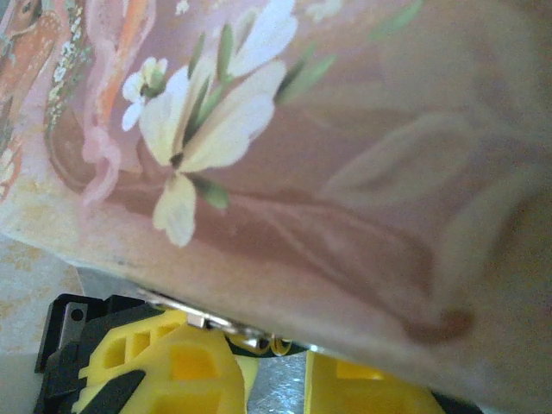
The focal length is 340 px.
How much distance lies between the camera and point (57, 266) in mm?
582

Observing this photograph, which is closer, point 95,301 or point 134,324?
point 134,324

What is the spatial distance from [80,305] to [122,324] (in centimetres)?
5.2

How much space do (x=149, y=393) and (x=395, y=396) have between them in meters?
0.052

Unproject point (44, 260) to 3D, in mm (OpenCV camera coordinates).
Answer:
(-399, 96, 567)

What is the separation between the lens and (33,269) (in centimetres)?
55.4

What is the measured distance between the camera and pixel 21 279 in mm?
542

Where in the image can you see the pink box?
(302, 129)

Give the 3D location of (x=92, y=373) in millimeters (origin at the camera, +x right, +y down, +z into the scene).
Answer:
(-69, 63, 124)

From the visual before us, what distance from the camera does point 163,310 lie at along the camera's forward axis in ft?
0.425

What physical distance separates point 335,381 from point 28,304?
65.4 cm

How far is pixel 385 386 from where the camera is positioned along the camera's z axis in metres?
0.070

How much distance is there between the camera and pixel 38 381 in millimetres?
141

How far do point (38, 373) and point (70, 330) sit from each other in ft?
0.069

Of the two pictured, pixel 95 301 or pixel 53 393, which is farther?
pixel 95 301

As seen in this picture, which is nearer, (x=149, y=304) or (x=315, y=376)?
(x=315, y=376)

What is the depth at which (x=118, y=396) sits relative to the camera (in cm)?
7.0

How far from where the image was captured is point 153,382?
0.074m
